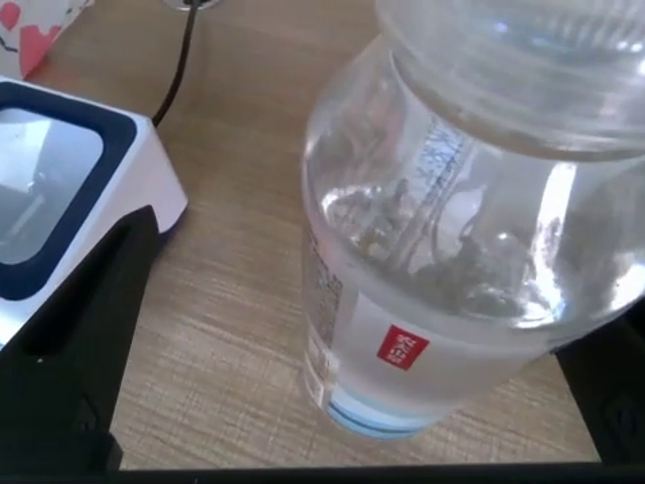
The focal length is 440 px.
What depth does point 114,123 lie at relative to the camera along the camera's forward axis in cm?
18.3

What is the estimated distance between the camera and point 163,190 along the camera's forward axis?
0.202 meters

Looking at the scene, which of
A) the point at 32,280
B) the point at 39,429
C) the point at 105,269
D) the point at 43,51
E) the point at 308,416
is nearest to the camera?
the point at 39,429

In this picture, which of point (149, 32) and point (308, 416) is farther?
point (149, 32)

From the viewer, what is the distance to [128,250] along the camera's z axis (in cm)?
9.3

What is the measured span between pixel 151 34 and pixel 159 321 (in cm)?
23.5

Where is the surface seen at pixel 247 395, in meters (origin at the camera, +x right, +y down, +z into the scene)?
(-0.033, 0.068, 0.192)

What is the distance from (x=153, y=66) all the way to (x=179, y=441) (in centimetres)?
25.1

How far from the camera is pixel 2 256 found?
0.159m

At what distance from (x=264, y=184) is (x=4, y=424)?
7.99 inches

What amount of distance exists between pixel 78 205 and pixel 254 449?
12.4 cm

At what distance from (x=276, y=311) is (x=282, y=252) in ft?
0.110

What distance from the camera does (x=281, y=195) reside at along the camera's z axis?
25.0cm

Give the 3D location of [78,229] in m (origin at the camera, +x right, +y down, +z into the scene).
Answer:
(-0.094, -0.005, 0.162)

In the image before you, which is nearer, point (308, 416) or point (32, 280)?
point (32, 280)

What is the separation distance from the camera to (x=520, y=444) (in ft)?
0.617

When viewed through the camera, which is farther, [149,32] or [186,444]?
[149,32]

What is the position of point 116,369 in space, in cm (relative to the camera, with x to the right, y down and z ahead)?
(-4.2, 2.6, 8.5)

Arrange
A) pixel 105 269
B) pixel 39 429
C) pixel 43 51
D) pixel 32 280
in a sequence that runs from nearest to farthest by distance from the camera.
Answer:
pixel 39 429 < pixel 105 269 < pixel 32 280 < pixel 43 51

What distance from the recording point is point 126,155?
0.176 meters

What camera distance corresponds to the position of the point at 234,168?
0.846 ft

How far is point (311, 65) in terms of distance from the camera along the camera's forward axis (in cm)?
31.0

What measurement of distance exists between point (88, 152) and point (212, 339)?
10.0 centimetres
